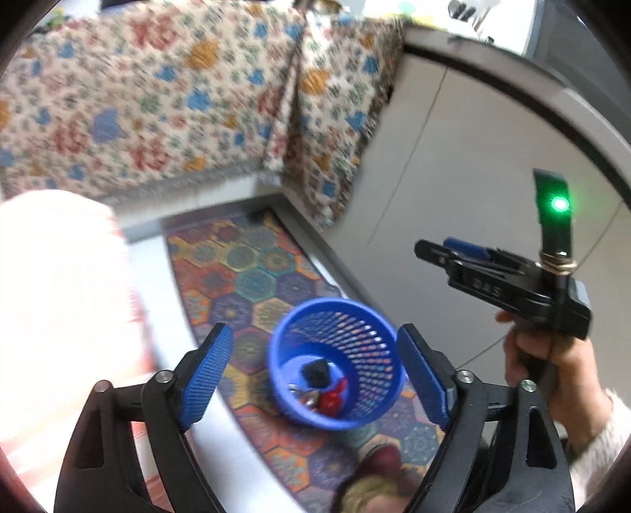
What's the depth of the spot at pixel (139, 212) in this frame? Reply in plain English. Close to 62.4 centimeters.
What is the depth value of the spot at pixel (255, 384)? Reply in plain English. The depth is 52.8 centimeters.
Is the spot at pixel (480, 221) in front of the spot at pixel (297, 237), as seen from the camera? Yes.
